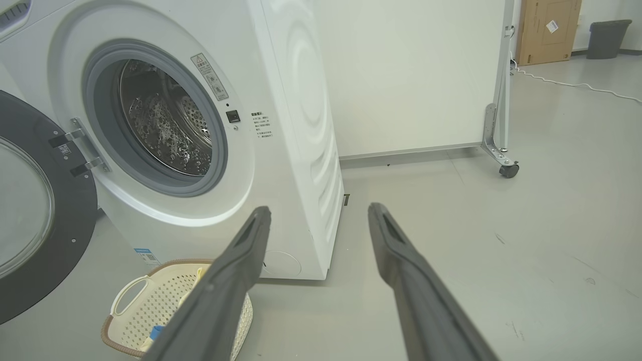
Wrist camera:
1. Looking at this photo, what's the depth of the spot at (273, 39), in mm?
Around 416 mm.
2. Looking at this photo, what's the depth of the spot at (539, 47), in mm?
Around 2238 mm.
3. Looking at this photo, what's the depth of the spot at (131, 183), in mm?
Around 625 mm.
